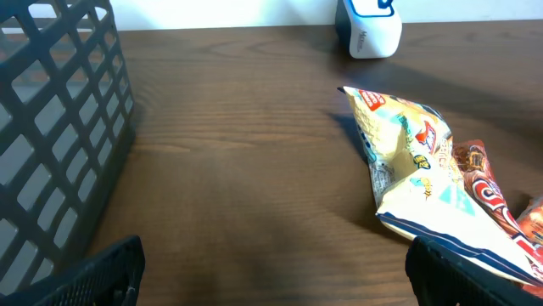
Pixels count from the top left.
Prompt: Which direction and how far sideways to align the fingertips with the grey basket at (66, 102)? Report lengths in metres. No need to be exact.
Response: left: 0.13 m

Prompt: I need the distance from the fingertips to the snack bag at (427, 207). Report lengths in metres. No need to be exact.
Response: 0.13 m

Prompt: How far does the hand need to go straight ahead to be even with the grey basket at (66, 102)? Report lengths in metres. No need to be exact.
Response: 0.10 m

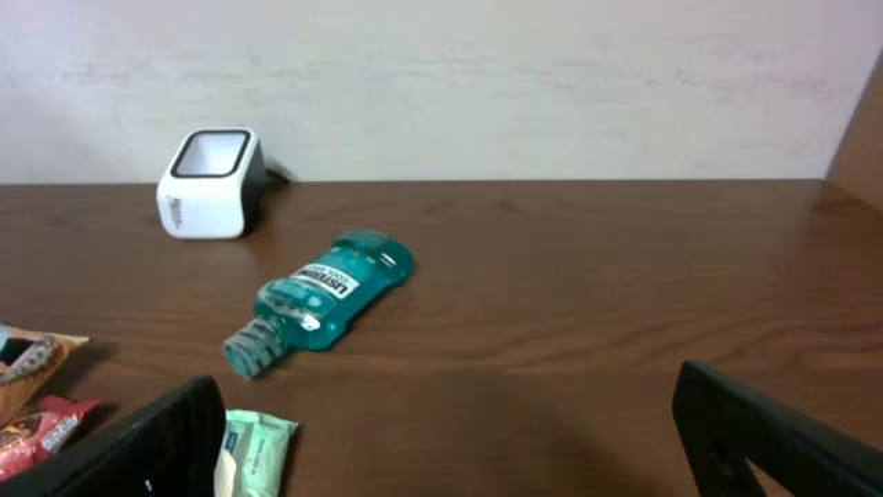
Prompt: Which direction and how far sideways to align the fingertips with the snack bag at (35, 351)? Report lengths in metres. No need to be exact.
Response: left: 0.26 m

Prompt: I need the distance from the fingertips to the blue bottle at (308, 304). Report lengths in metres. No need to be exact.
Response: 0.26 m

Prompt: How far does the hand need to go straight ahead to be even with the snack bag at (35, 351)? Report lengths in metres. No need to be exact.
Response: 0.16 m

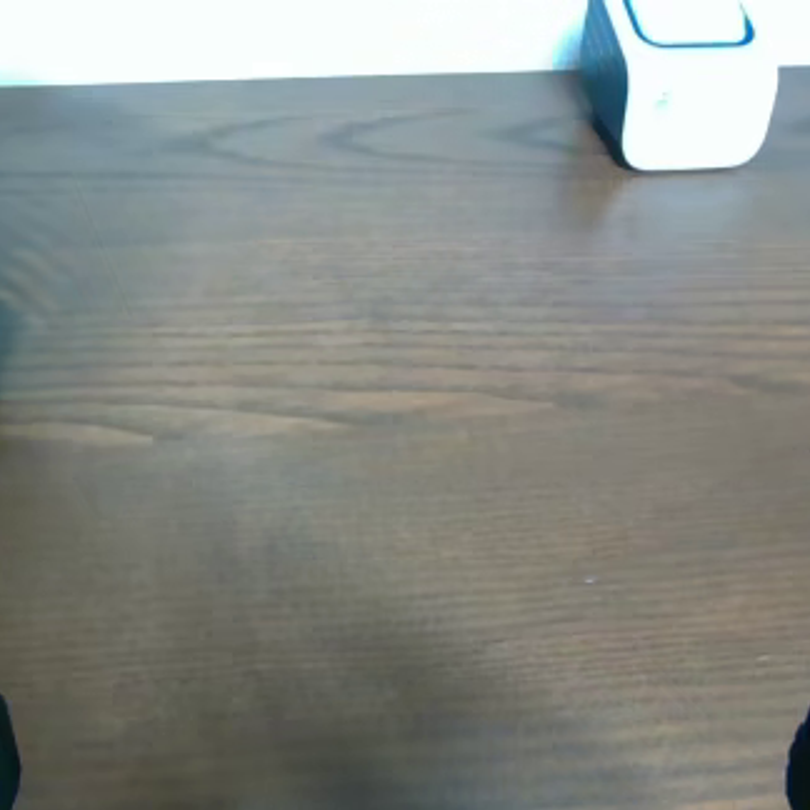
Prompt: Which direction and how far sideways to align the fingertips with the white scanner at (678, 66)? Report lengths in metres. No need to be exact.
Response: right: 0.15 m

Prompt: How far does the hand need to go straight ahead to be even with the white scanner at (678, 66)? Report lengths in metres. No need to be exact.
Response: 0.40 m

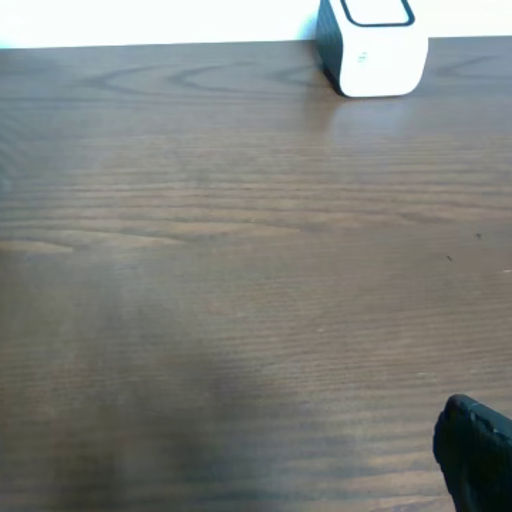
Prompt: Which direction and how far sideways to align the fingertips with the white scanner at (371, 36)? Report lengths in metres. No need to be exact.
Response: right: 0.15 m

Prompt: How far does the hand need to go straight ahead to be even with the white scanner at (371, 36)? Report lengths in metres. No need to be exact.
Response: 0.41 m

